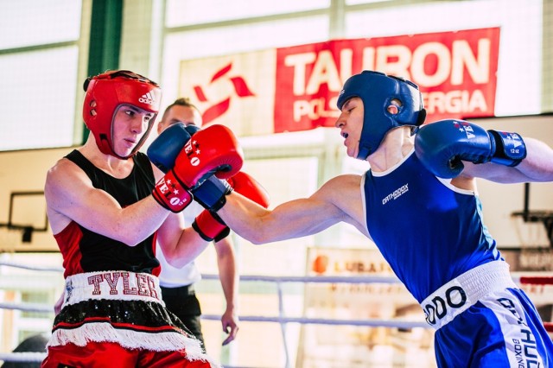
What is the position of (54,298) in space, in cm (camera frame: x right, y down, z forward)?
(-213, 110, 717)

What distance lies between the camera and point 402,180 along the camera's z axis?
2260 millimetres

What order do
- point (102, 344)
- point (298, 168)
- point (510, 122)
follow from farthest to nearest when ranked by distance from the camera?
1. point (298, 168)
2. point (510, 122)
3. point (102, 344)

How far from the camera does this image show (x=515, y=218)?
224 inches

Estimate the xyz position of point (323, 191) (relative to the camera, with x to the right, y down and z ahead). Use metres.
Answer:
(0.16, 0.02, 2.49)

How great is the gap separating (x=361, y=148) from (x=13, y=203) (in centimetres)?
580

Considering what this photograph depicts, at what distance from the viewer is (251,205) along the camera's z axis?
8.39ft

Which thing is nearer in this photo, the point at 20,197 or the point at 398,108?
the point at 398,108

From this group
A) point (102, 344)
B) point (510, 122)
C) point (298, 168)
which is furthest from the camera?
point (298, 168)

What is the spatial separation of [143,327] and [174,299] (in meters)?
1.17

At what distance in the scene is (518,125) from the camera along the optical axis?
5582 millimetres

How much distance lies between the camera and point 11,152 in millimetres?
7438

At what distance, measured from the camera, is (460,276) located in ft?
6.79

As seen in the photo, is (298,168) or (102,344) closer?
(102,344)

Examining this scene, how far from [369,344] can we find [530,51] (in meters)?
2.74

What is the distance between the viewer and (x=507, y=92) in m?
6.21

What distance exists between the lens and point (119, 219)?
206 cm

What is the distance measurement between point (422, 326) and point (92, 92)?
189 centimetres

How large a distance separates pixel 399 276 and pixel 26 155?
229 inches

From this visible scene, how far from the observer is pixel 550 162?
2.09 metres

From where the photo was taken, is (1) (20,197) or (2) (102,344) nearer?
(2) (102,344)

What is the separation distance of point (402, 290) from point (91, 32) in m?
4.28

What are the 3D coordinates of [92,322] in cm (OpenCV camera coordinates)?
(-50, 38, 205)
